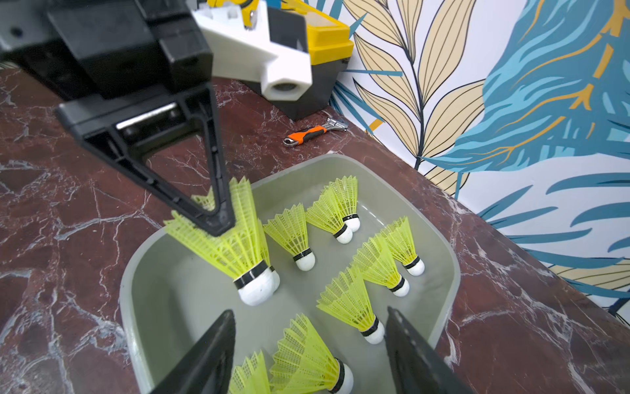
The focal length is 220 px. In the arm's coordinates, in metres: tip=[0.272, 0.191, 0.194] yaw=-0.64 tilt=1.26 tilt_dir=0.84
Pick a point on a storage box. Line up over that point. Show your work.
Storage box: at (445, 304)
Going straight down, the gripper lands at: (263, 377)
Error right in the picture ≈ 0.195 m
Error up in the picture ≈ 0.067 m
Picture right, in the arm's axes = (cos(yaw), sin(yaw)) = (cos(-0.64), sin(-0.64)) = (0.802, -0.597)
Picture up, in the arm's axes = (-sin(yaw), cos(yaw)) = (0.597, 0.802)
Move = error right × picture right + error up × picture up = 0.195 × (0.802, -0.597) + 0.067 × (0.597, 0.802) = (0.196, -0.063) m
Target = tip + move = (0.272, 0.191) + (0.196, -0.063) = (0.468, 0.128) m
Distance to move = √(0.196² + (-0.063)²) = 0.206 m
Lined up before the move (within 0.02 m)? 0.206 ≥ 0.02, so no
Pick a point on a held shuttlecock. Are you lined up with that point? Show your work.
Held shuttlecock: at (239, 252)
Going straight down, the gripper lands at: (263, 377)
Error right in the picture ≈ -0.039 m
Error up in the picture ≈ 0.051 m
Picture right, in the arm's axes = (cos(yaw), sin(yaw)) = (cos(-0.64), sin(-0.64)) = (0.802, -0.597)
Picture up, in the arm's axes = (-sin(yaw), cos(yaw)) = (0.597, 0.802)
Move = error right × picture right + error up × picture up = -0.039 × (0.802, -0.597) + 0.051 × (0.597, 0.802) = (-0.001, 0.064) m
Target = tip + move = (0.272, 0.191) + (-0.001, 0.064) = (0.271, 0.255) m
Distance to move = √((-0.001)² + 0.064²) = 0.064 m
Lined up (within 0.02 m)? 0.064 ≥ 0.02, so no
